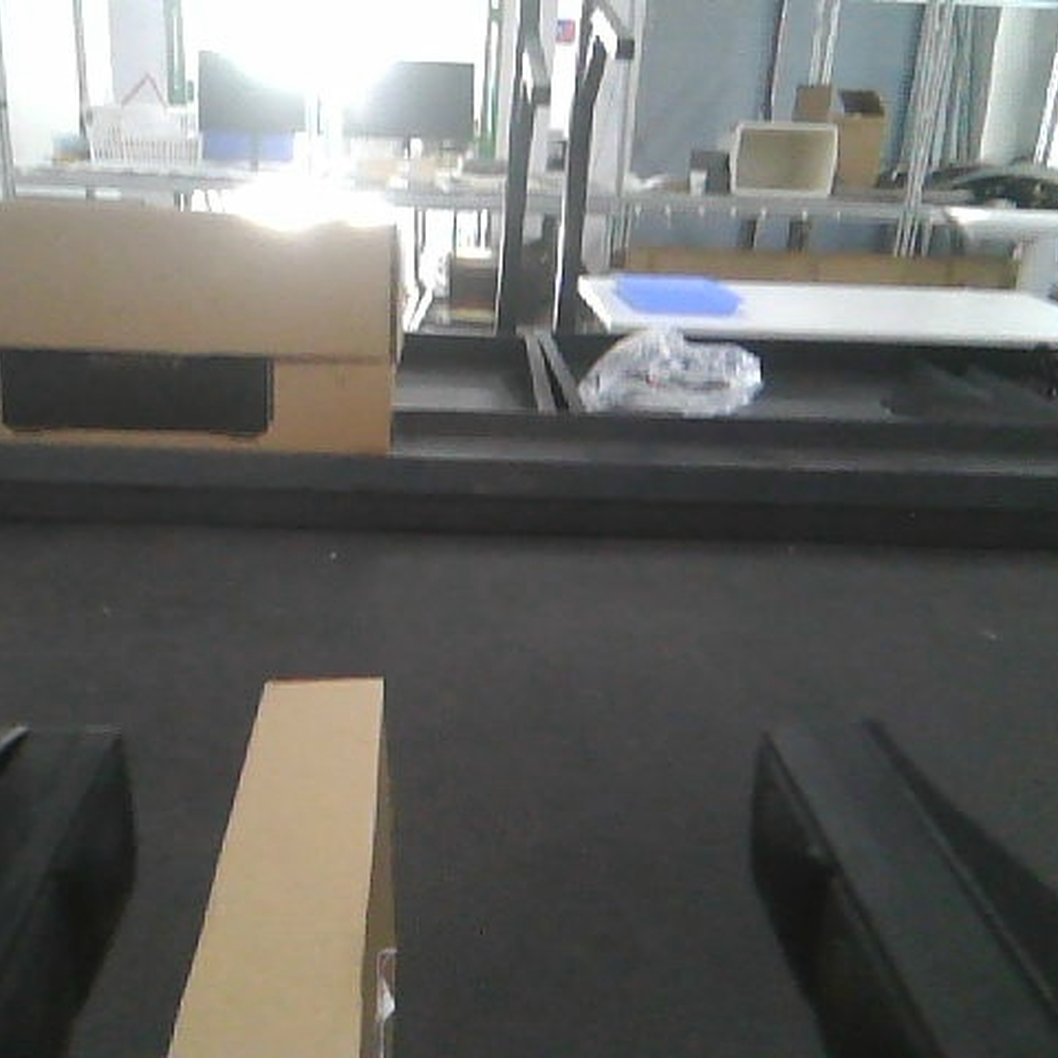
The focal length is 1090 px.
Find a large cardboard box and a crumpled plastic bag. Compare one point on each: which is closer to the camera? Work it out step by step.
Large cardboard box: at (128, 331), depth ≈ 99.7 cm
Crumpled plastic bag: at (675, 371), depth ≈ 176.8 cm
Compare the depths: 99.7 < 176.8
Answer: large cardboard box
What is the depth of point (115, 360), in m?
1.008
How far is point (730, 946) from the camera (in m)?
0.563
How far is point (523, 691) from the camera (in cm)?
78.5
